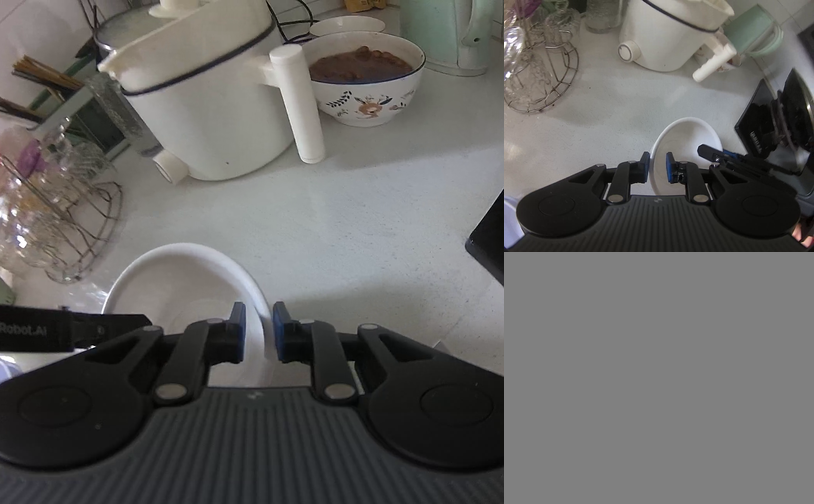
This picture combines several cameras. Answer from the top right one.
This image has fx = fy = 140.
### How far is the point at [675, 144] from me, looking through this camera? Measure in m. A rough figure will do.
0.19 m

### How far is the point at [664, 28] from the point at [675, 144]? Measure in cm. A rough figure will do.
17 cm

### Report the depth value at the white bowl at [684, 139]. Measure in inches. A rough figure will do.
8 in

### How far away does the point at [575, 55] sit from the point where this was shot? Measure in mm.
227 mm

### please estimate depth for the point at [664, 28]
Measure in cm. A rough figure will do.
19 cm

